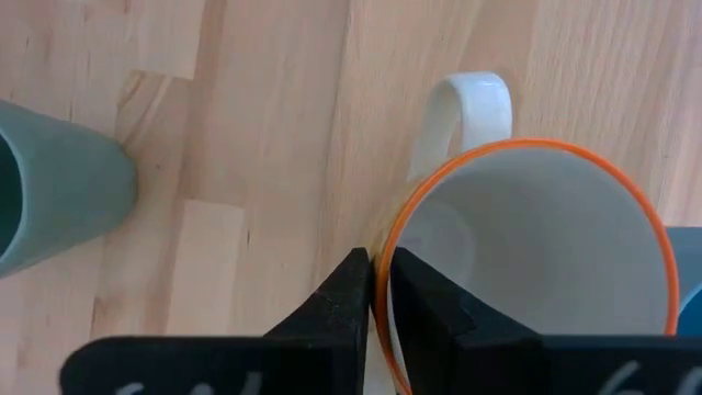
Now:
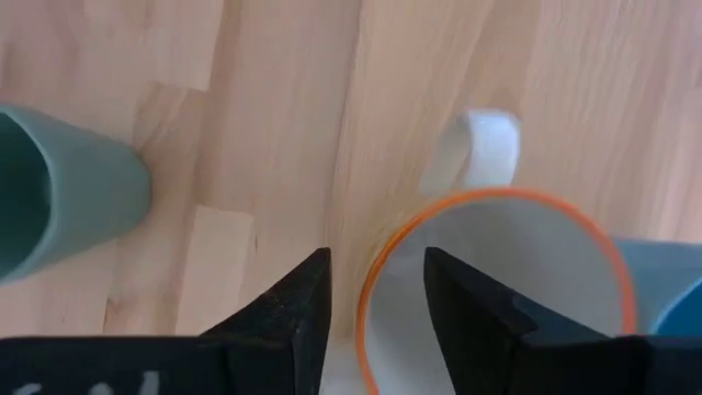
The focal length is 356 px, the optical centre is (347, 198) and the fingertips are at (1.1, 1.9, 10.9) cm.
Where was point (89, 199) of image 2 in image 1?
[65, 194]
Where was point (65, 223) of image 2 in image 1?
[39, 219]
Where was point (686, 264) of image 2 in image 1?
[698, 254]
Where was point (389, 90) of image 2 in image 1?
[383, 77]
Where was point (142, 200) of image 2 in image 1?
[127, 194]
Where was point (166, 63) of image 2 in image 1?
[148, 50]
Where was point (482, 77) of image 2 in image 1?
[481, 58]
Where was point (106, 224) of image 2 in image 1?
[88, 220]
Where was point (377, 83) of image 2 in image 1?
[370, 71]
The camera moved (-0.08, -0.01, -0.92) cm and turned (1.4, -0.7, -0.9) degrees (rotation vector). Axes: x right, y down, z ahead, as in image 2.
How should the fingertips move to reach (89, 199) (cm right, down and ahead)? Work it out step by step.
Match in image 1: (65, 194)
Lens distortion: small
With the camera's turn undone = (65, 194) rotated by (-1.4, 0.7, 0.9) degrees = (72, 198)
Disparity in x = 72 − 89 = -17 px
Pixels from centre = 72 − 347 = -275 px
Depth = (focal length × move right − pixels from centre × move ahead) / disparity = (356 × (-0.08) − (-275) × (-0.92)) / (-17) = (-28.48 − 253) / (-17) = -281.48 / (-17) = 16.6 cm
Right of the camera ≈ -12.2 cm
Down from the camera ≈ 0.0 cm
Offset = (right, down, depth) − fingertips = (-12.2, 0.0, 16.6) − (1.1, 1.9, 10.9) = (-13.3, -1.9, 5.7) cm
Between the fingers? no
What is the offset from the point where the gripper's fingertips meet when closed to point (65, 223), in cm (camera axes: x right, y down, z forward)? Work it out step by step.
Match in image 1: (39, 219)
Lens distortion: small
With the camera's turn undone = (39, 219) rotated by (-1.4, 0.7, 0.9) degrees = (46, 223)
Disparity in x = 46 − 65 = -19 px
Pixels from centre = 46 − 347 = -301 px
Depth = (focal length × move right − pixels from centre × move ahead) / disparity = (356 × (-0.08) − (-301) × (-0.92)) / (-19) = (-28.48 − 276.92) / (-19) = -305.4 / (-19) = 16.1 cm
Right of the camera = (x − centre x) × depth / focal length = (65 − 347) × 16.1 / 356 = -12.8 cm
Down from the camera = (y − centre y) × depth / focal length = (223 − 198) × 16.1 / 356 = 1.1 cm
Offset = (right, down, depth) − fingertips = (-12.8, 1.1, 16.1) − (1.1, 1.9, 10.9) = (-13.9, -0.8, 5.2) cm
Between the fingers? no
